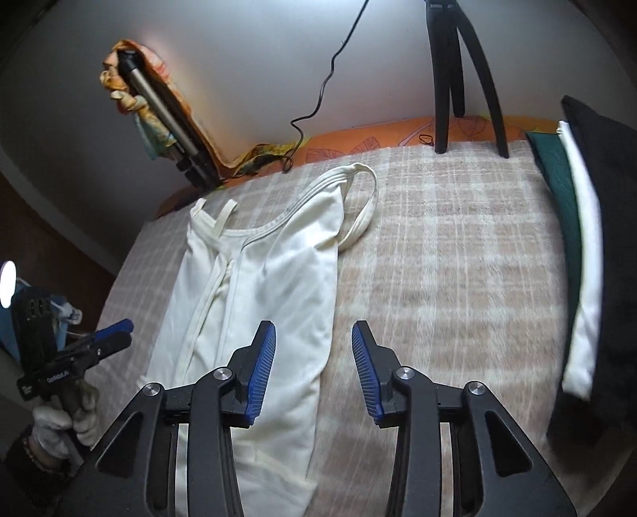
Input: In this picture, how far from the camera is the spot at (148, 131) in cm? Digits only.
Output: 27.0
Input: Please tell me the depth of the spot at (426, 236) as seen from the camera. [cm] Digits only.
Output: 17.4
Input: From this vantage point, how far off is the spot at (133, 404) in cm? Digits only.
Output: 5.2
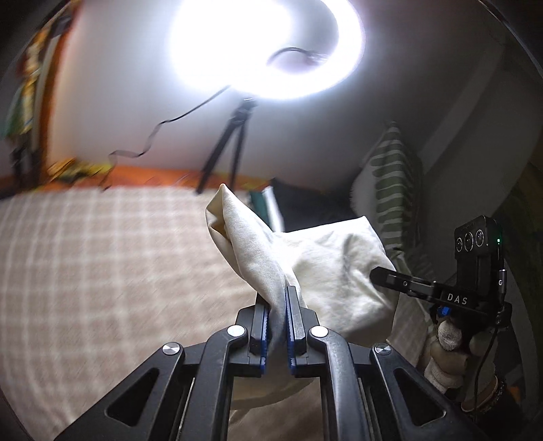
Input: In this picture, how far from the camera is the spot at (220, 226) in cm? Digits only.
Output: 13.4
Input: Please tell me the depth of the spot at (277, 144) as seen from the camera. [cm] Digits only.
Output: 47.4
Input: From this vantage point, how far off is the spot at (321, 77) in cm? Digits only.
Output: 28.1
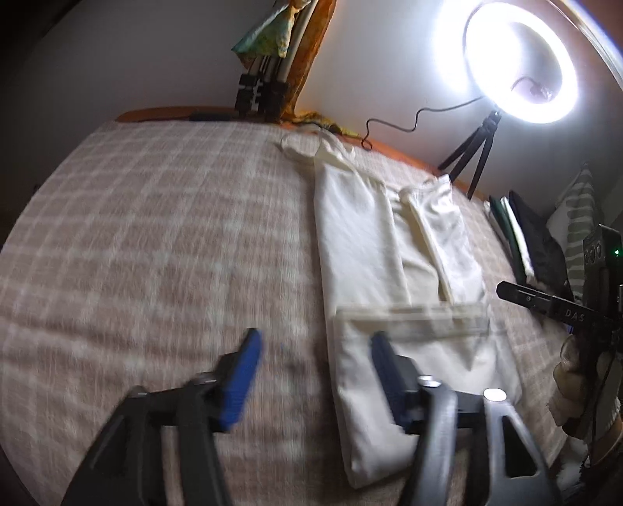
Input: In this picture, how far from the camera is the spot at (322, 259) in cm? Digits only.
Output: 17.9
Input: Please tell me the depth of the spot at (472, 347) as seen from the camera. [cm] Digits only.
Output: 16.2
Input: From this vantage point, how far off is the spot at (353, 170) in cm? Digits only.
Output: 23.9
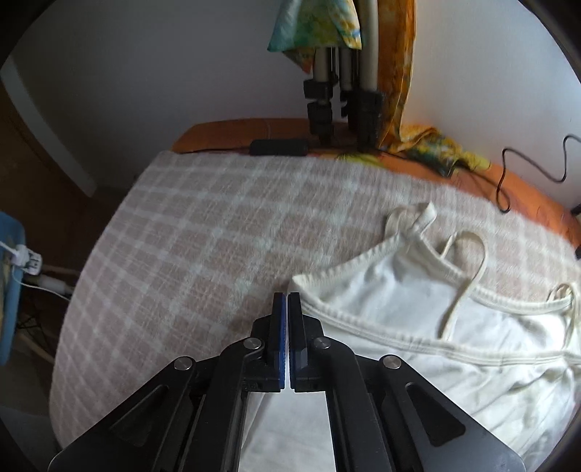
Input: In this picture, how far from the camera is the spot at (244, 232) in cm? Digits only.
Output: 18.7
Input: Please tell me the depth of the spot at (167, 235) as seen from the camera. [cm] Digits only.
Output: 20.2
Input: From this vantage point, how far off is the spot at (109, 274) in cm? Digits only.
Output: 19.3
